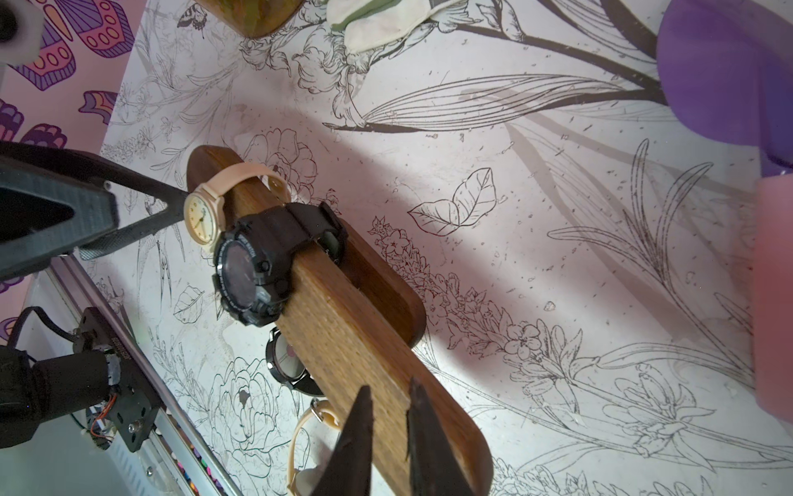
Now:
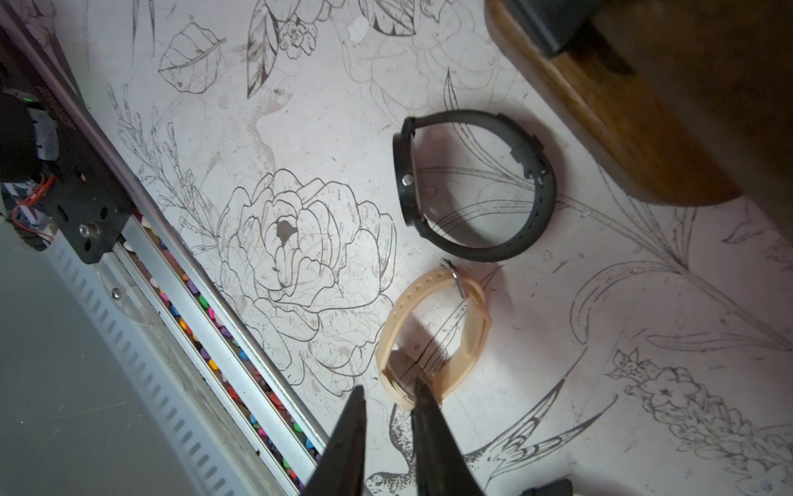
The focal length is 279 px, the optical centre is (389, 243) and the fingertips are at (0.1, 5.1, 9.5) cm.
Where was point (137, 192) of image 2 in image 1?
[163, 391]
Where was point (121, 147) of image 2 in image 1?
[155, 364]
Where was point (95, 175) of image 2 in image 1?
[139, 386]
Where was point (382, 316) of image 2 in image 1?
[304, 444]
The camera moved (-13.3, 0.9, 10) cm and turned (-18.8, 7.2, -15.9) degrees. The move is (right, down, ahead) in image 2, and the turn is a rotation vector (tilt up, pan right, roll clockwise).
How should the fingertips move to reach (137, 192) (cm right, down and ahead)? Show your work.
In image 1: (163, 391)
Lens distortion: small
Corrected for the turn = (163, 391) rotated by (18.8, -7.2, 15.9) degrees = (99, 228)
Disparity in x = 99 - 137 = -38 px
Pixels from centre = 99 - 389 = -290 px
Depth = (focal length * move right - pixels from centre * move ahead) / disparity = (279 * (-13.3) - (-290) * 10) / (-38) = (-3710.7 - (-2900)) / (-38) = -810.7 / (-38) = 21.3 cm
Right of the camera ≈ -19.3 cm
Down from the camera ≈ -3.6 cm
Offset = (right, down, depth) - fingertips = (-19.3, -3.6, 21.3) - (0.1, 5.1, 9.5) = (-19.4, -8.7, 11.8) cm
If I closed now, would that point be between the fingertips? no
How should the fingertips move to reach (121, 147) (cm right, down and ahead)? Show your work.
In image 1: (155, 364)
Lens distortion: small, but non-square pixels can throw off triangulation
Estimated depth ≈ 21.4 cm
Right of the camera ≈ -20.6 cm
Down from the camera ≈ -6.8 cm
Offset = (right, down, depth) - fingertips = (-20.6, -6.8, 21.4) - (0.1, 5.1, 9.5) = (-20.7, -11.9, 11.9) cm
If I closed now, would that point be between the fingertips? no
